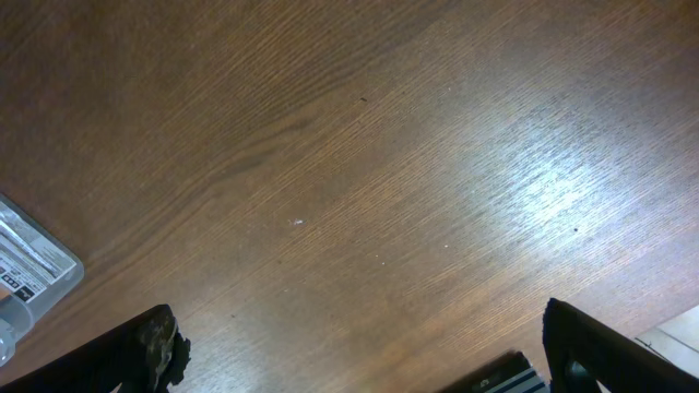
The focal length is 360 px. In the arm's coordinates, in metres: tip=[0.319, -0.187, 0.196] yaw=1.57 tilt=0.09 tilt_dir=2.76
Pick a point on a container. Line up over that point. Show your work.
Container: pixel (42, 272)
Going straight down, the gripper lands at: (339, 153)
Error right in the image ≈ -0.236 m
Error up in the image ≈ -0.085 m
Image right, in the arm's axes = (cos(yaw), sin(yaw)) = (cos(1.57), sin(1.57)) = (0.001, 1.000)
Image up, in the arm's axes = (-sin(yaw), cos(yaw)) = (-1.000, 0.001)
Move = error right · image right + error up · image up = -0.236 · (0.001, 1.000) + (-0.085) · (-1.000, 0.001) = (0.085, -0.236) m
Target = tip + move = (0.319, -0.187) + (0.085, -0.236) = (0.404, -0.423) m
Length of the move = √(0.085² + (-0.236)²) = 0.251 m
Lined up to begin with (within 0.02 m)? 0.251 ≥ 0.02, so no
